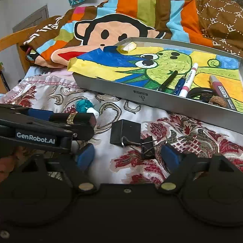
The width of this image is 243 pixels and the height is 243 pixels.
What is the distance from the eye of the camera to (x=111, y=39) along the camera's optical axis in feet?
2.034

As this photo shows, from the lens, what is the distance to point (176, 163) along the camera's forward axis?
3.73 inches

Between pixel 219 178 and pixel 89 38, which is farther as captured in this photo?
pixel 89 38

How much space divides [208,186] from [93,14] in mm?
902

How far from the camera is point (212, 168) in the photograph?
0.070 meters

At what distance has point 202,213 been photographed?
0.037 m

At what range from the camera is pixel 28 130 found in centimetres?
9.8

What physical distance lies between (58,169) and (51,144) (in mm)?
35

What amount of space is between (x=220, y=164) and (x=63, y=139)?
12.1 centimetres

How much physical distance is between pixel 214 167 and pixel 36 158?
0.115 m

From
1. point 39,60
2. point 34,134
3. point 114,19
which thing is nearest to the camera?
point 34,134

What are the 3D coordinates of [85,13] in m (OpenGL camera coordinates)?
(-0.223, 0.635, -0.637)

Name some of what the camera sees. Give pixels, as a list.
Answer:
- cube [125, 133]
- binder clip [148, 147]
- tray [167, 104]

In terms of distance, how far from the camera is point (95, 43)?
62.2 cm

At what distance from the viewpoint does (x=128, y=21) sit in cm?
60.9

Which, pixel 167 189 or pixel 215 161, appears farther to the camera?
pixel 215 161

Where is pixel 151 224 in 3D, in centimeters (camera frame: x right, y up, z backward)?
(1.0, -3.6, -3.8)

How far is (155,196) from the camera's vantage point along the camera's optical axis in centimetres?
5.3
